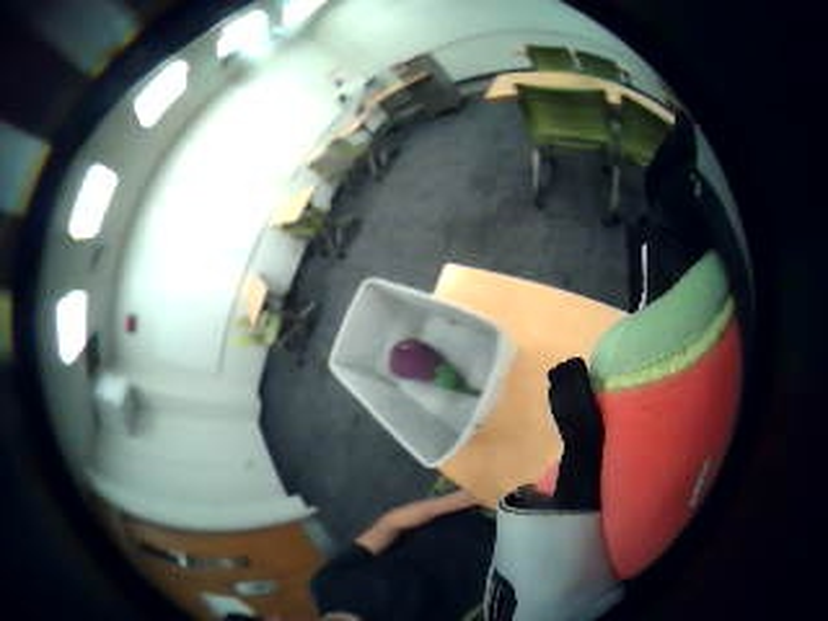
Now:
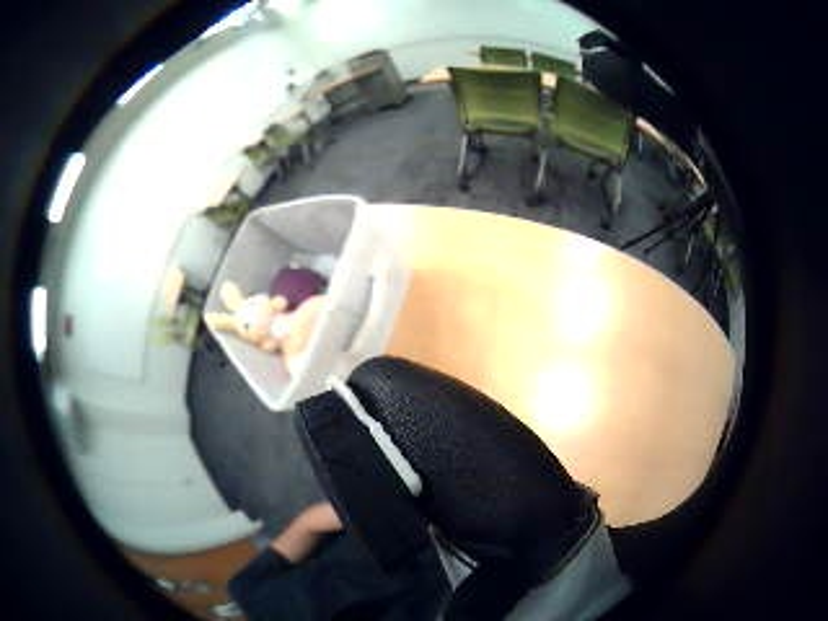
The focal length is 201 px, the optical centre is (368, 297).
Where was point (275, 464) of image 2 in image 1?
[338, 460]
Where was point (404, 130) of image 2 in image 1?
[470, 138]
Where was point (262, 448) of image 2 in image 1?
[329, 445]
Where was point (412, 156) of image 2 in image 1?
[482, 167]
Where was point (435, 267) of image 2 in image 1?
[513, 336]
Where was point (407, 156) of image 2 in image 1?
[476, 167]
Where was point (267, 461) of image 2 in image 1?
[331, 457]
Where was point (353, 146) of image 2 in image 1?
[419, 156]
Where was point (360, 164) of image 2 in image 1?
[430, 176]
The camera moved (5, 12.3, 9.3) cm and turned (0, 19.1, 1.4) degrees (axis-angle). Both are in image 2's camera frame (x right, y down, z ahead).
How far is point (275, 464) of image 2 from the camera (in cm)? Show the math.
In image 1: (338, 460)
Lens distortion: too large to triangulate
Estimated depth ≈ 115.9 cm
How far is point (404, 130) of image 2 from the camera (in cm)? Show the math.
In image 1: (470, 138)
Lens distortion: too large to triangulate
Estimated depth ≈ 174.9 cm
